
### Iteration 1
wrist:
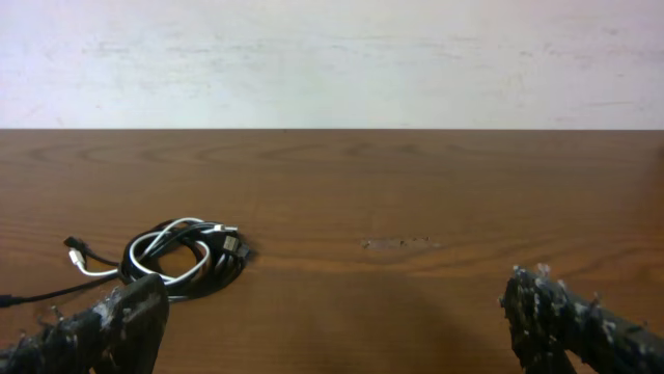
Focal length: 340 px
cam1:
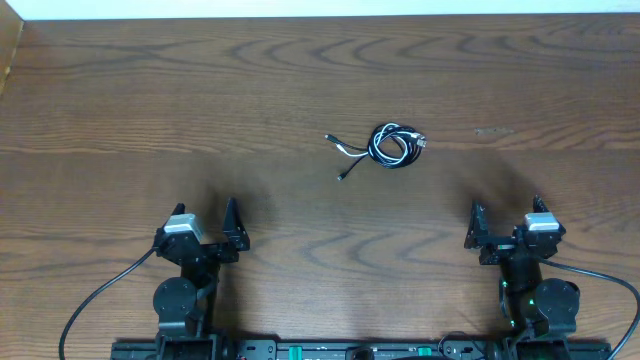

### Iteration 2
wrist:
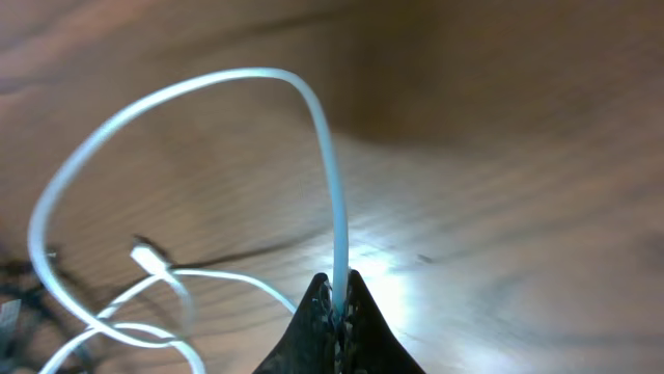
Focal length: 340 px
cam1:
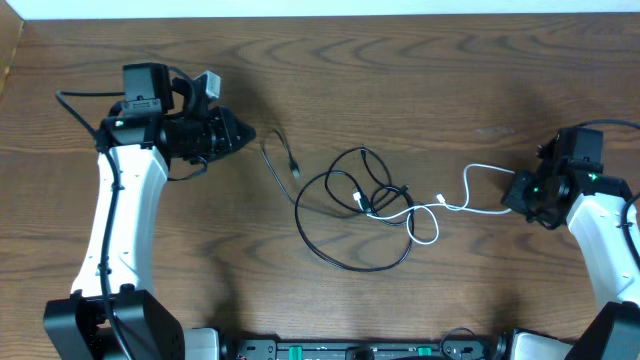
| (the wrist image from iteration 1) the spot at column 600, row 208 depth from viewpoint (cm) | 39.4 |
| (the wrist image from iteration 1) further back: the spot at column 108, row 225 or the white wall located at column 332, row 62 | white wall located at column 332, row 62 |
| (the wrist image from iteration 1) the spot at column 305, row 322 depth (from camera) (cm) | 27.4 |
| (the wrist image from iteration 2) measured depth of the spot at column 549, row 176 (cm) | 13.9 |
